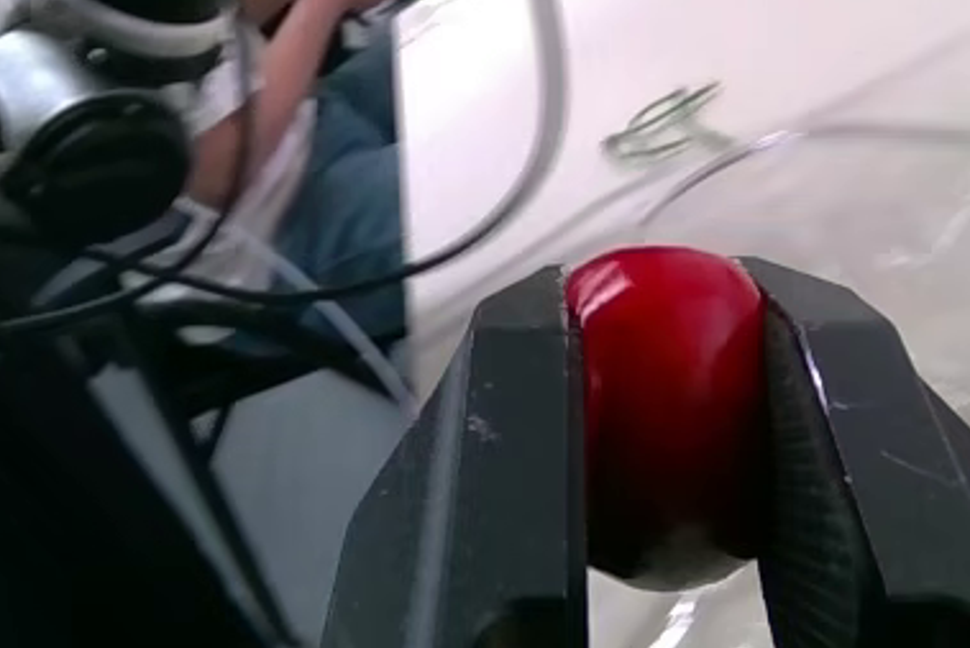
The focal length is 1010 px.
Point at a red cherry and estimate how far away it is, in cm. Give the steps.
Pixel: (669, 316)
Endpoints: (665, 249), (665, 587)
Size in the image = 587 − 249 = 338 px
True size ≈ 2.9 cm
Depth = focal length × true size / size in the image = 1010 × 2.9 / 338 = 8.7 cm
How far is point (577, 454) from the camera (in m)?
0.065
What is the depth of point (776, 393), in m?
0.081
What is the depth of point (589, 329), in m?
0.082
